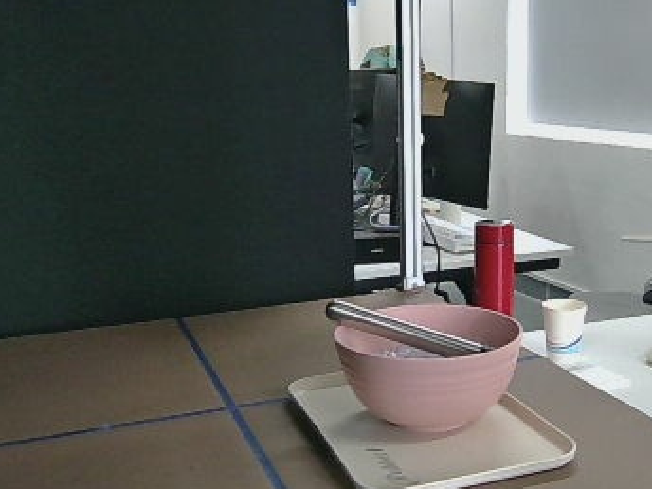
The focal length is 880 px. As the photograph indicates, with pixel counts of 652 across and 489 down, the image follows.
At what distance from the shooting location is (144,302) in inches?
54.12

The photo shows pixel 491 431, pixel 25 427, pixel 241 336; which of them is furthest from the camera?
pixel 241 336

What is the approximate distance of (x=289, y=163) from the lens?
1423 millimetres

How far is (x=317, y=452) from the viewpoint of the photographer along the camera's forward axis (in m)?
0.864

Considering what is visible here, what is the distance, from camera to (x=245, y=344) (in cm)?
122.3

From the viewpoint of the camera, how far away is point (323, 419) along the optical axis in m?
0.935

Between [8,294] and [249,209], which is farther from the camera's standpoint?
[249,209]

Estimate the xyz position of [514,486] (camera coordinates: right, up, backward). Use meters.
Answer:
(0.169, -0.217, -0.771)

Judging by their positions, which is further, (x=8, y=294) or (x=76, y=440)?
(x=8, y=294)

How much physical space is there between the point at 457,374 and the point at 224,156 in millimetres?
682

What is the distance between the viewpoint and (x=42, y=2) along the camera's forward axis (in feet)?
4.175

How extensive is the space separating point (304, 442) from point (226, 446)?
77 mm

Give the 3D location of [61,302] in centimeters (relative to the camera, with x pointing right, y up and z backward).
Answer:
(-38.5, -8.5, -133.5)

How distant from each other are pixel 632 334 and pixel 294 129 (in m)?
0.687

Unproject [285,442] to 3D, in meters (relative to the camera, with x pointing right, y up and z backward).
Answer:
(-0.040, -0.200, -0.894)

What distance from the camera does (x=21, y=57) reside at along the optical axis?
127.5cm

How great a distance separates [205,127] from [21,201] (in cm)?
28.3

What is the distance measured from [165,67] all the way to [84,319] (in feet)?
1.293

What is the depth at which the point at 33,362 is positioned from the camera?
1.182 m

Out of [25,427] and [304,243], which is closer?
[25,427]

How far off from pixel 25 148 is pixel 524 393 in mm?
780

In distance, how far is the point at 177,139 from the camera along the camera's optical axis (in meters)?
1.358

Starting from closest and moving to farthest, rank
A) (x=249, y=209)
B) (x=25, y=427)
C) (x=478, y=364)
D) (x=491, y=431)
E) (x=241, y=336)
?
1. (x=478, y=364)
2. (x=491, y=431)
3. (x=25, y=427)
4. (x=241, y=336)
5. (x=249, y=209)
